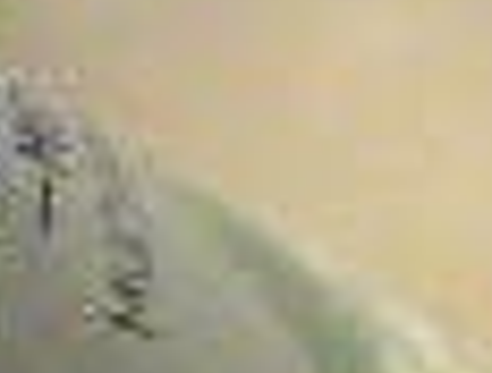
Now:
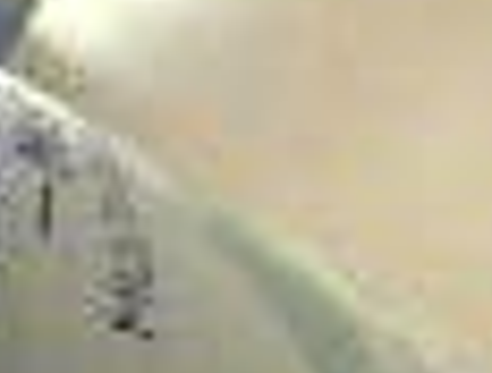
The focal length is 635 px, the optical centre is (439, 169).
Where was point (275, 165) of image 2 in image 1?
[217, 95]
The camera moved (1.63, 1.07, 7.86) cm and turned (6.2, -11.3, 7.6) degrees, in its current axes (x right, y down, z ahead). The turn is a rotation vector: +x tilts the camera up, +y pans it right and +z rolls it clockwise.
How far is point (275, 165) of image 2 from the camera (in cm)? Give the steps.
Same point in image 1: (217, 95)
Lens distortion: too large to triangulate
Estimated depth ≈ 26.6 cm
